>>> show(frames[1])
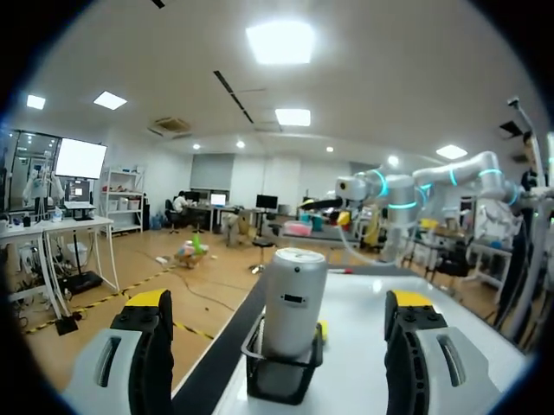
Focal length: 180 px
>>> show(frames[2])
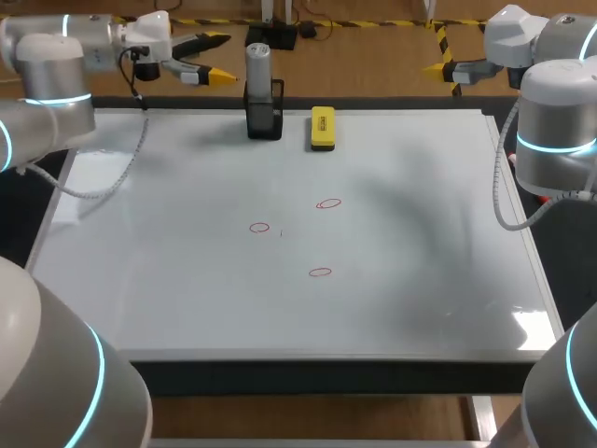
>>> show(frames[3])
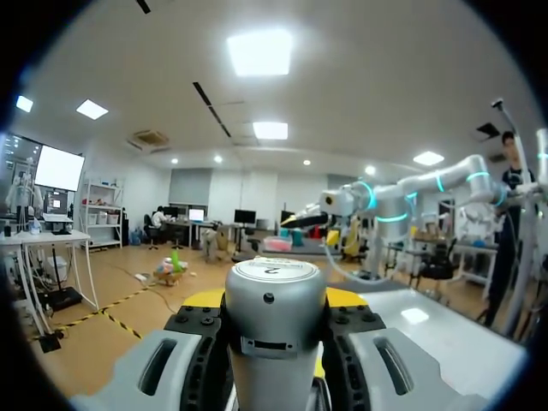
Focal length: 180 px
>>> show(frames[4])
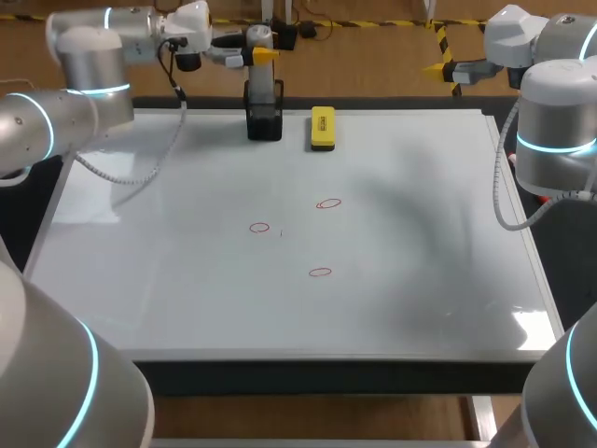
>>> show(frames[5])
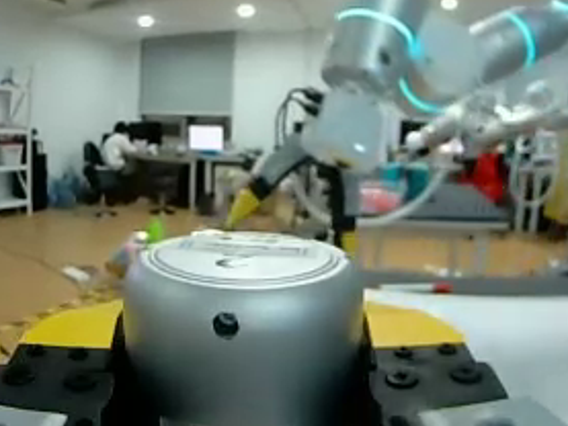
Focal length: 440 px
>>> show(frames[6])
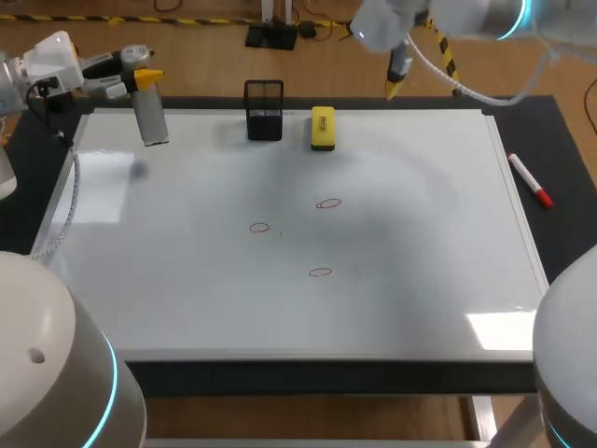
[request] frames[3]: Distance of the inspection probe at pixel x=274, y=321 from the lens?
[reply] Approximately 0.07 m.
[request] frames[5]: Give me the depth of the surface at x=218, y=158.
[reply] Close to 5.46 m.
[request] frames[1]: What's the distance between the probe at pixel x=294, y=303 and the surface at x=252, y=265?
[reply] Roughly 2.80 m in a straight line.
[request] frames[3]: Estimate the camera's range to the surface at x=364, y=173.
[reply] The camera is 4.73 m from the surface at x=364, y=173.
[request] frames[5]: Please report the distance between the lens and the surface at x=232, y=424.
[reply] Roughly 0.08 m.
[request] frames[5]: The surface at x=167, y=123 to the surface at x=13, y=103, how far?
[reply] roughly 2.10 m
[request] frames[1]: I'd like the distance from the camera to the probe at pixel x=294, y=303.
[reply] 0.13 m from the camera.
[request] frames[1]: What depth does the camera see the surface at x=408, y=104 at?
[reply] Around 1.83 m.
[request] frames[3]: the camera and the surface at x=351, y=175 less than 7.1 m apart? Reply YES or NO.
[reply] YES
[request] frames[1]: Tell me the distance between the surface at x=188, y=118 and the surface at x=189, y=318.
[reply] They're about 3.54 m apart.
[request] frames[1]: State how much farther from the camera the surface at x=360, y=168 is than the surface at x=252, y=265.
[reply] It's 2.31 m deeper.
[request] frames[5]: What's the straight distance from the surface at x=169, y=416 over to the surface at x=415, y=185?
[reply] Around 2.10 m.
